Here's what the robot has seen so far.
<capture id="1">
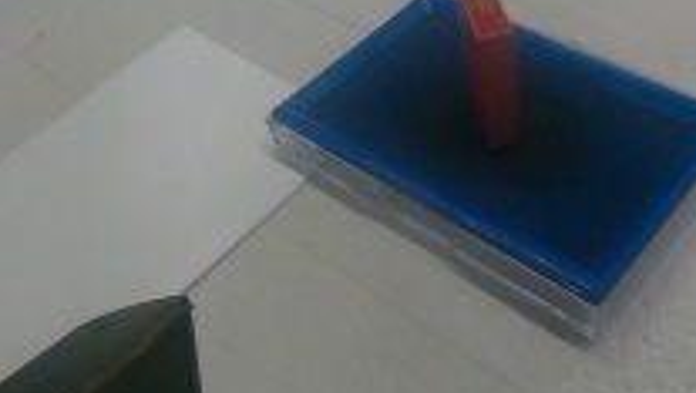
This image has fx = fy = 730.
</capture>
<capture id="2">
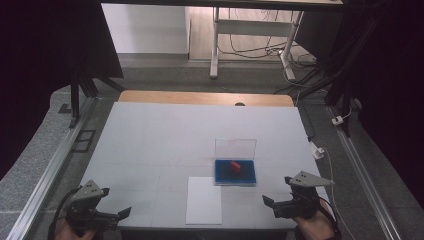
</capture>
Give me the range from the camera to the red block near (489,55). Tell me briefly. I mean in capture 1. The depth of the red block near (489,55) is 20.2 centimetres.
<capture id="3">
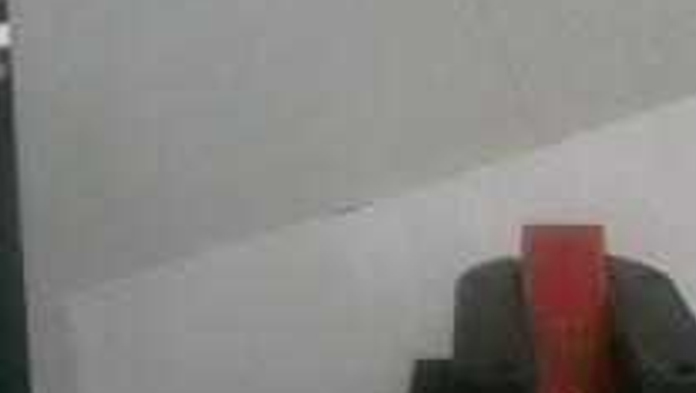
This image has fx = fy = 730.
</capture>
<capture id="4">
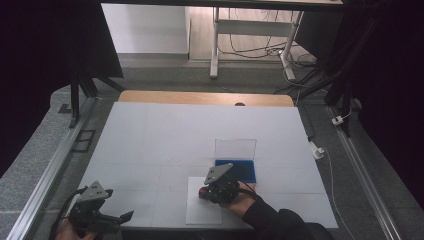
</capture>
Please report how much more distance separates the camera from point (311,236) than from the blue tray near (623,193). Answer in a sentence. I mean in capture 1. The extra depth of point (311,236) over the blue tray near (623,193) is 3.8 centimetres.
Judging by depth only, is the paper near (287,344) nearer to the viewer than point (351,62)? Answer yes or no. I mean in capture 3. yes
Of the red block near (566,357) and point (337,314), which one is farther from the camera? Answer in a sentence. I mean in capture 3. As for point (337,314) and the red block near (566,357), the farther away is point (337,314).
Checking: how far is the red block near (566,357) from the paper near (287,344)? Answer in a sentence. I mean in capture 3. The actual distance between the red block near (566,357) and the paper near (287,344) is close to 6.5 centimetres.
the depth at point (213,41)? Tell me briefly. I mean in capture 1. Along the camera's viewing axis, point (213,41) is 32.6 centimetres out.
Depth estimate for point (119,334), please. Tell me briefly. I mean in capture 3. The image puts point (119,334) at a depth of 14.7 centimetres.
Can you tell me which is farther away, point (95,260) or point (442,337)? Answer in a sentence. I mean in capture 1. Between point (95,260) and point (442,337), the one lying at greater depth is point (95,260).
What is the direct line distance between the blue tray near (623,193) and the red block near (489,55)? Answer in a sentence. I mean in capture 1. A straight line from the blue tray near (623,193) to the red block near (489,55) would be 5.7 centimetres long.
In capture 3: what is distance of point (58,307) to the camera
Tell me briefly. Along the camera's viewing axis, point (58,307) is 15.4 centimetres out.
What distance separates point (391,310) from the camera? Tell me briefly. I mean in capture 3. Point (391,310) sits 13.7 centimetres from the camera.
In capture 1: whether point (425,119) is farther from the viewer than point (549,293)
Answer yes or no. yes
